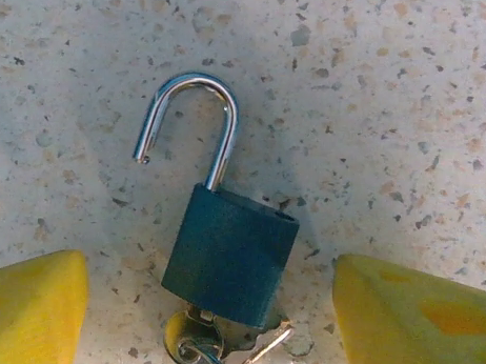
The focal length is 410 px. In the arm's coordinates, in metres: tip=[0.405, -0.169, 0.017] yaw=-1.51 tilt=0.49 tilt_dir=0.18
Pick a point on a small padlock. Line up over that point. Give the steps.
Small padlock: at (229, 251)
Spot straight below the gripper: (208, 275)
Gap right in the image ~ 0.004 m
Gap up in the image ~ 0.008 m
Image right, in the arm's axes = (cos(yaw), sin(yaw)) = (cos(-1.51), sin(-1.51)) = (0.061, -0.998)
Image up, in the arm's axes = (-sin(yaw), cos(yaw)) = (0.998, 0.061)
Move = gap right * image right + gap up * image up = 0.004 * (0.061, -0.998) + 0.008 * (0.998, 0.061) = (0.008, -0.004) m
Goal = tip + move = (0.405, -0.169) + (0.008, -0.004) = (0.413, -0.173) m
Length of the move = sqrt(0.008**2 + (-0.004)**2) = 0.009 m
Already lined up (within 0.02 m)? 0.009 < 0.02, so yes
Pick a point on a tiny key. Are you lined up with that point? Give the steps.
Tiny key: at (186, 340)
Spot straight below the gripper: (208, 275)
Gap right in the image ~ -0.005 m
Gap up in the image ~ -0.016 m
Image right, in the arm's axes = (cos(yaw), sin(yaw)) = (cos(-1.51), sin(-1.51)) = (0.061, -0.998)
Image up, in the arm's axes = (-sin(yaw), cos(yaw)) = (0.998, 0.061)
Move = gap right * image right + gap up * image up = -0.005 * (0.061, -0.998) + (-0.016) * (0.998, 0.061) = (-0.016, 0.004) m
Goal = tip + move = (0.405, -0.169) + (-0.016, 0.004) = (0.389, -0.165) m
Length of the move = sqrt((-0.016)**2 + 0.004**2) = 0.016 m
Lined up (within 0.02 m)? 0.016 < 0.02, so yes
